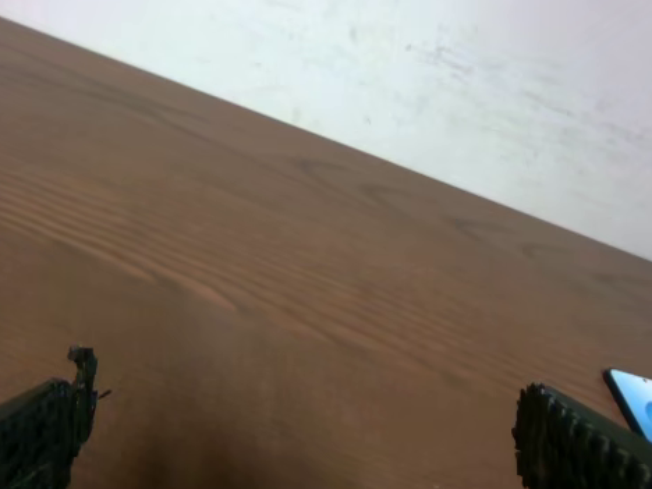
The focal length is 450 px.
Q: what is distance of point (408,286) to the camera
Report lengths in centimeters. Roughly is fine. Answer in JSON.
A: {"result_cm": 41}
Q: point (199,188) further from lens than point (634,268)
Answer in JSON.
A: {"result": false}
Q: Estimate depth: point (484,311). Report lengths in centimeters. Roughly is fine. Answer in JSON.
A: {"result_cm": 42}
